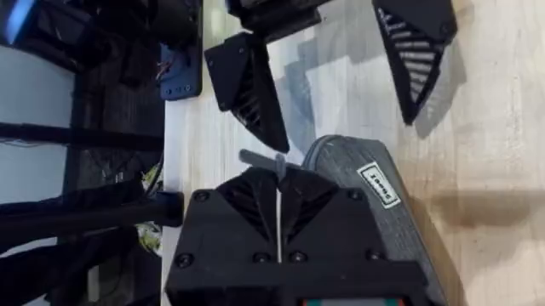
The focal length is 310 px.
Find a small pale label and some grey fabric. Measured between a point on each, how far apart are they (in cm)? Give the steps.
Small pale label: pixel (370, 171), depth ≈ 23.9 cm
Grey fabric: pixel (339, 154), depth ≈ 23.7 cm
Difference across the image ≈ 2.7 cm
Depth difference = 23.9 − 23.7 = 0.2 cm
Straight-line distance = √(difference across the image² + depth difference²) = √(2.7² + 0.2²) = 2.7 cm
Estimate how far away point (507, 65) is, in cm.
24.6
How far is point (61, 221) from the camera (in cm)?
30.1
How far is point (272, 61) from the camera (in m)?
0.359
